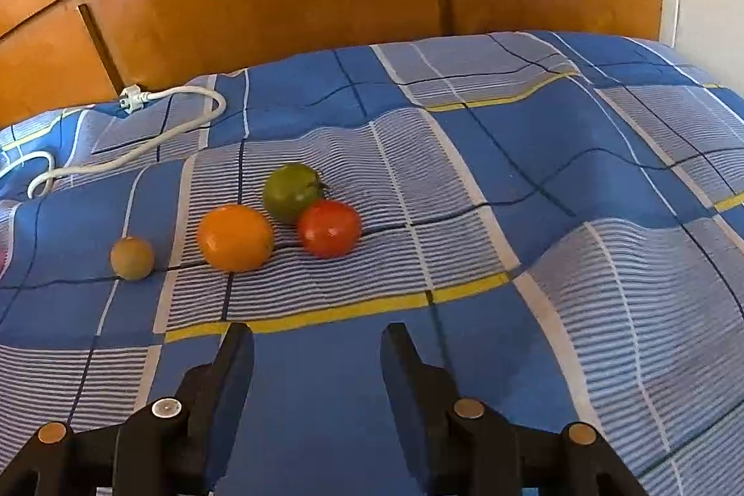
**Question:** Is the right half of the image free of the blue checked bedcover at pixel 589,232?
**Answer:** no

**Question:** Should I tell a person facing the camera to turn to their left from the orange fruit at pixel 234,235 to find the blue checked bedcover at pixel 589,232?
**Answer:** yes

